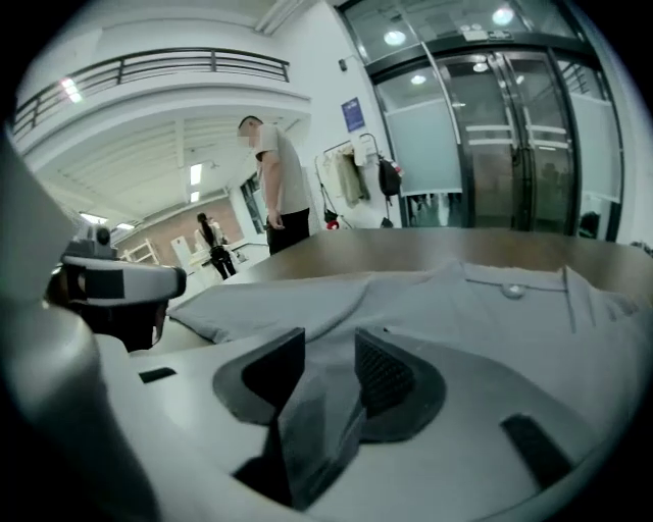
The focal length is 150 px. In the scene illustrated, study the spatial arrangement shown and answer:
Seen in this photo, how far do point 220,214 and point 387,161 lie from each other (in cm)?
682.4

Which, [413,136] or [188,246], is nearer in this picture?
[413,136]

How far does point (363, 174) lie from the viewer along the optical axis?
2.054 meters

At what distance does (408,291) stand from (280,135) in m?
1.108

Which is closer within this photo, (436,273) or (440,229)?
(436,273)

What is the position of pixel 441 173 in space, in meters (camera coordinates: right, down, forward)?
(1.508, -1.089, 1.657)

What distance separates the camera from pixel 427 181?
6.025ft

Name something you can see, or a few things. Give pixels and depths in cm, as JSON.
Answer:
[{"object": "shirt", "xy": [459, 307], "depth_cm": 14.1}]

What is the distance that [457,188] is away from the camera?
5.220ft

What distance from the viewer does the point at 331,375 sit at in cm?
11.7

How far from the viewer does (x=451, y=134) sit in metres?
1.315

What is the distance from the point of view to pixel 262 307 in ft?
0.803

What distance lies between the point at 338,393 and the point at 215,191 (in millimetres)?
7711

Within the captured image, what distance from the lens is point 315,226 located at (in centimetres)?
305.2

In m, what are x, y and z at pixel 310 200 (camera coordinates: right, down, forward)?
(-0.356, -1.065, 2.898)

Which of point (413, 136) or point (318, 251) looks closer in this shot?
point (318, 251)

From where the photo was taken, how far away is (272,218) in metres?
0.865

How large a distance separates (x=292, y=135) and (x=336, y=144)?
1.094 metres
